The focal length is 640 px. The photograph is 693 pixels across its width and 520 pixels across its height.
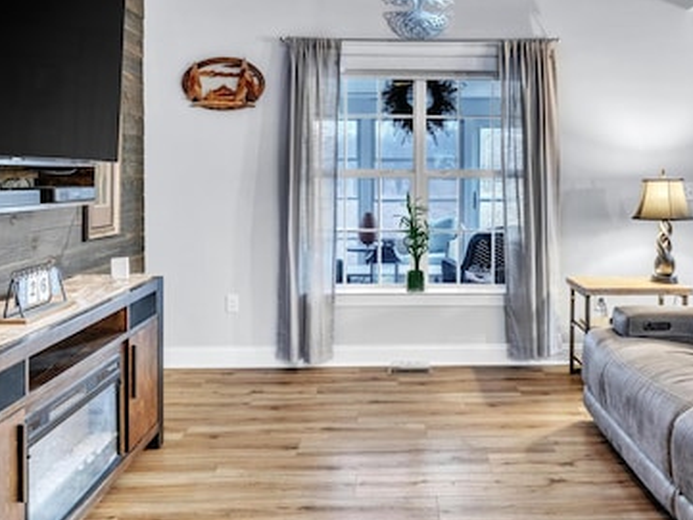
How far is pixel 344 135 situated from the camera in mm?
4286

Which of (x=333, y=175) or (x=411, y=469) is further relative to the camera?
(x=333, y=175)

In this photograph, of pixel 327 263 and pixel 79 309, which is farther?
pixel 327 263

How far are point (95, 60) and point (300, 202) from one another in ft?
5.18

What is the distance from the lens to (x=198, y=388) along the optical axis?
397cm

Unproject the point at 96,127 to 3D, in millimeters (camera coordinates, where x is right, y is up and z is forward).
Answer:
(-1105, 599, 2949)

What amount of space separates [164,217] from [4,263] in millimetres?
1608

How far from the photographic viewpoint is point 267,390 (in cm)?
390

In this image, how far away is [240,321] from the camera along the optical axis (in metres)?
4.36

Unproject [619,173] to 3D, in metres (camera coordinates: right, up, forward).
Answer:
(1.82, 0.58, 4.10)

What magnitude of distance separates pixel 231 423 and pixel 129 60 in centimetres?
227

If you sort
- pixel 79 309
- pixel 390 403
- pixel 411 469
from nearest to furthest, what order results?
pixel 79 309
pixel 411 469
pixel 390 403

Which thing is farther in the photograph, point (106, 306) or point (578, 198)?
point (578, 198)

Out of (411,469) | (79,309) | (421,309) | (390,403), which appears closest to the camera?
(79,309)

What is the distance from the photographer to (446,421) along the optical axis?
332 centimetres

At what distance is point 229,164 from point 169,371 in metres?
1.38

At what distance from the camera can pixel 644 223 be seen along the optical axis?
4.13m

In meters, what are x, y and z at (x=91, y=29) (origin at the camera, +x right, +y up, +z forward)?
(-1.09, 0.99, 2.80)

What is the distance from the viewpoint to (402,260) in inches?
174

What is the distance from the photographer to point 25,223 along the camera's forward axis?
2.91 metres

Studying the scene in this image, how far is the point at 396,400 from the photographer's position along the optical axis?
3660 millimetres

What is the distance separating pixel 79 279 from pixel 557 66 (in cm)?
307

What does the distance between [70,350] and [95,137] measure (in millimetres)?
997
